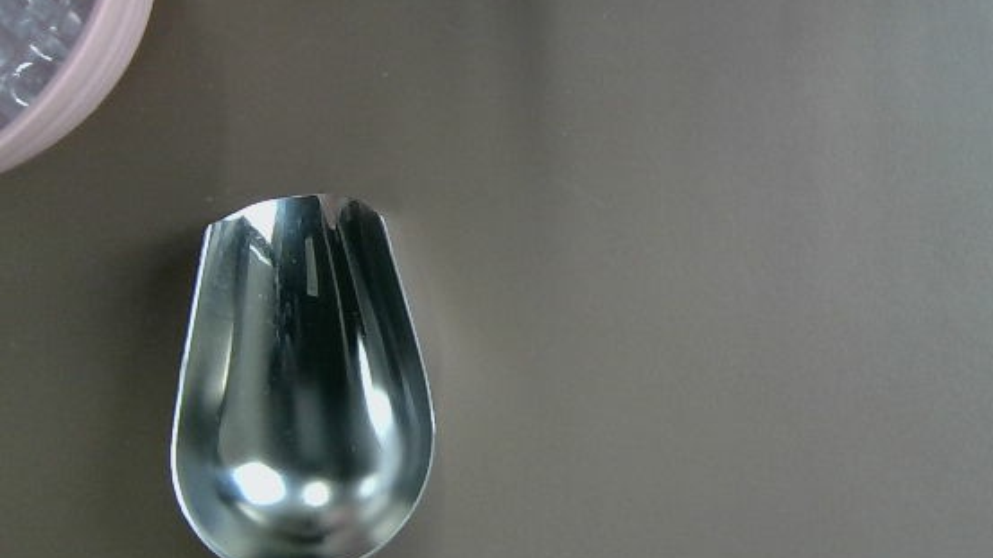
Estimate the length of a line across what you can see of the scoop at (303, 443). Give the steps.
True span ~ 9.6 cm
Edges: (175, 426), (429, 460)
Apparent span = sqrt((429 - 175)**2 + (460 - 426)**2) = 256 px
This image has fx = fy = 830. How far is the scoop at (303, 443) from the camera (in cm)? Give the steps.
Distance = focal length * true span / apparent span = 830 * 9.6 / 256 = 31.1 cm
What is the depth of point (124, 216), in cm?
34.2
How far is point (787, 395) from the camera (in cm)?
36.2
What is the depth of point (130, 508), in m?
0.343
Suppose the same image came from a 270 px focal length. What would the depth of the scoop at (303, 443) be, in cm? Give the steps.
Distance = focal length * true span / apparent span = 270 * 9.6 / 256 = 10.1 cm
